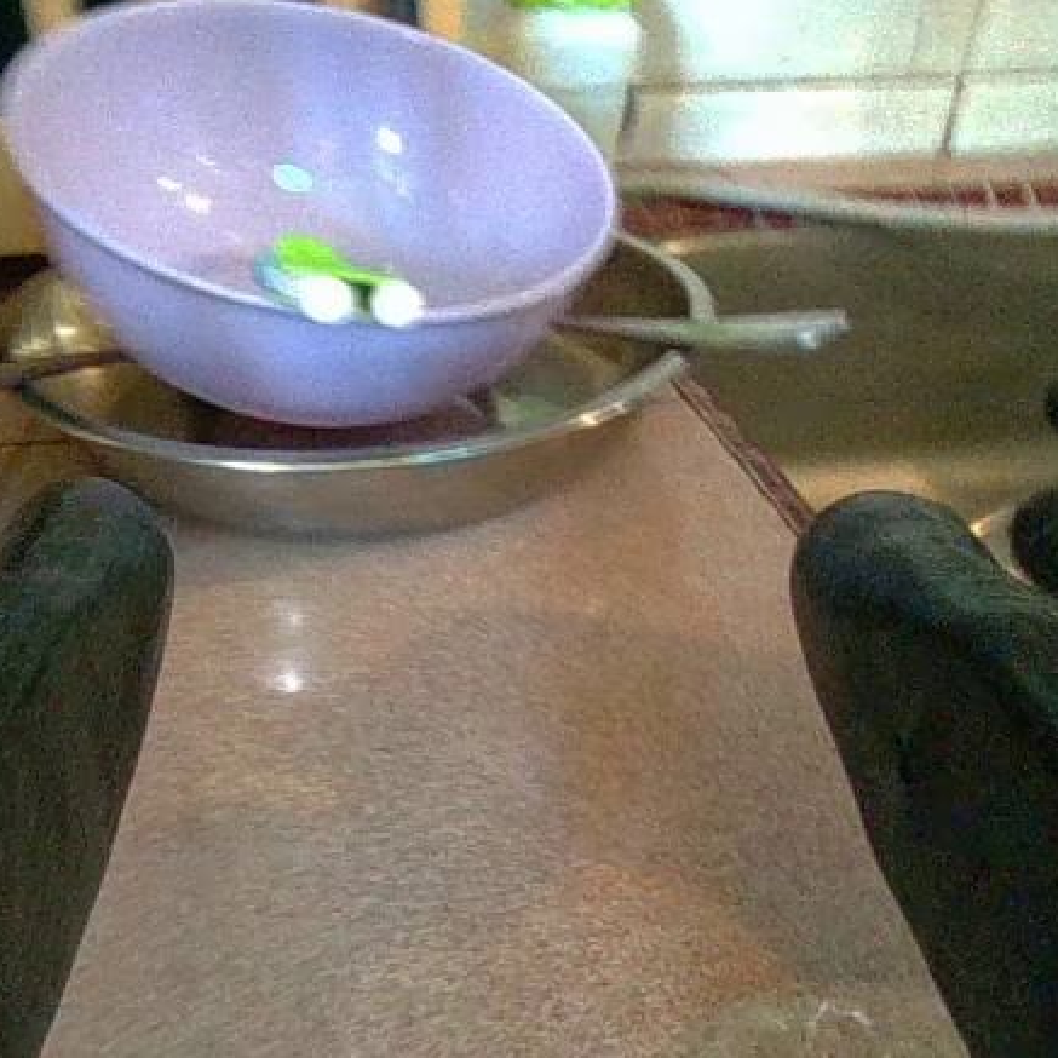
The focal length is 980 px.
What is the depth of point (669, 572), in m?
0.20
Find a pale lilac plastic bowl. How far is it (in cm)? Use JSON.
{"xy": [180, 131], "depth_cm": 25.3}
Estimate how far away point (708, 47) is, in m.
0.47
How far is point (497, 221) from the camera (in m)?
0.26
